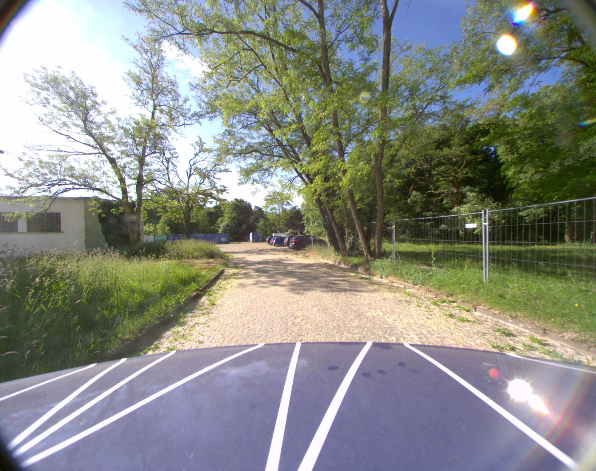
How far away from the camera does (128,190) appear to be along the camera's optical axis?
17.0 metres

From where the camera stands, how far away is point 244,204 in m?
66.1

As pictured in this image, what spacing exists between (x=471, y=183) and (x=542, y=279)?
96.9ft

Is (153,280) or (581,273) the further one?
(581,273)

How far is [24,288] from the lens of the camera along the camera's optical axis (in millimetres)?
3183

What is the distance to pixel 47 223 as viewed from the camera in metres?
14.5

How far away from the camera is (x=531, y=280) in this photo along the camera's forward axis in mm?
6187

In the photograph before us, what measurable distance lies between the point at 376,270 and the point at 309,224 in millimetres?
47381

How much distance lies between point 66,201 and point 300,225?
61.0m

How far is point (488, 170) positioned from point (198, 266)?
115 feet

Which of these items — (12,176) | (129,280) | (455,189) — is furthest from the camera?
(455,189)

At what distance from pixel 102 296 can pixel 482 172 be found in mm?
35256

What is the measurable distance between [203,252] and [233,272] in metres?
7.00

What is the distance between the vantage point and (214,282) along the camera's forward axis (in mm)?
8206

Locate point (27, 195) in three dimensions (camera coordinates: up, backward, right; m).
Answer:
(2.25, -11.19, -14.52)

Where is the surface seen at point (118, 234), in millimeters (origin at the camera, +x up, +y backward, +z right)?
(335, -18327, -15842)

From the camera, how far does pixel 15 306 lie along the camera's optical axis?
9.24 feet

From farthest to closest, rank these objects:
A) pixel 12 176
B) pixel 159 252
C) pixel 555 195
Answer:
1. pixel 159 252
2. pixel 12 176
3. pixel 555 195

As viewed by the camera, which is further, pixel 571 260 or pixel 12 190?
pixel 12 190

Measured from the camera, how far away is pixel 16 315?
7.94 ft

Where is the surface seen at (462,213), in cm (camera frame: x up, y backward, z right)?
(255, -2198, 1712)

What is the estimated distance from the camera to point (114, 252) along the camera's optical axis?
1839cm
